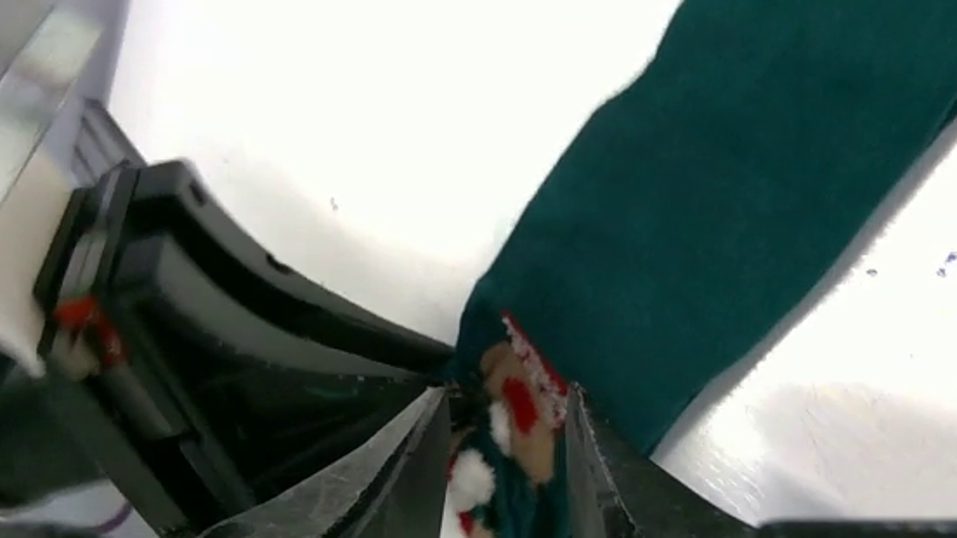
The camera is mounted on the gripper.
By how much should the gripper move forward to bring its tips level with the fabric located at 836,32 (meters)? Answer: 0.078
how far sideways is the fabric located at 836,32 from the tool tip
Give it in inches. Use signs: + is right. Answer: +3.1
